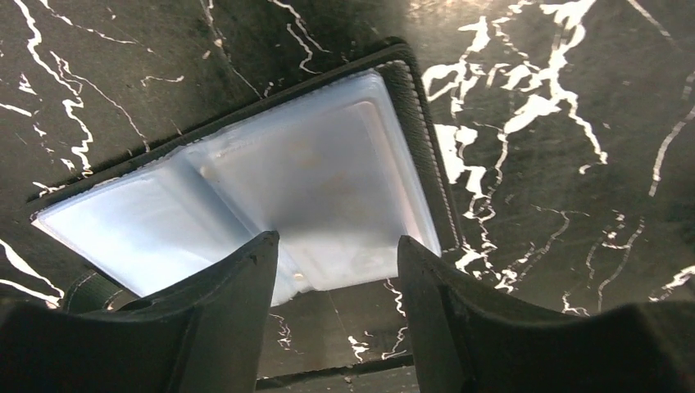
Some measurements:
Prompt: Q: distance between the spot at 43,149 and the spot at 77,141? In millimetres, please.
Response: 13 millimetres

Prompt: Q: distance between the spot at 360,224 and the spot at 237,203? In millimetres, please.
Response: 51 millimetres

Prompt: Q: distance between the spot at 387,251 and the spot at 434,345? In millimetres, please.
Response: 74 millimetres

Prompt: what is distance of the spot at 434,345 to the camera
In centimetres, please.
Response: 9.0 centimetres

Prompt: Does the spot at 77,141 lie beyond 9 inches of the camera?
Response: no

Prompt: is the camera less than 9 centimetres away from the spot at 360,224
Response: no

